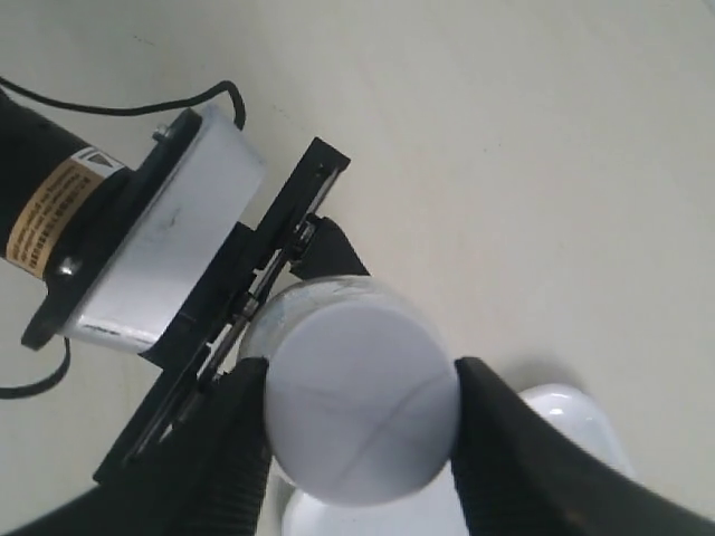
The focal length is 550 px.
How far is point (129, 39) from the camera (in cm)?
42.2
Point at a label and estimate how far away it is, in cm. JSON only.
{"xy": [56, 201], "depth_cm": 19.5}
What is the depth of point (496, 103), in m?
0.420
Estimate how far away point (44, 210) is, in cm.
19.4
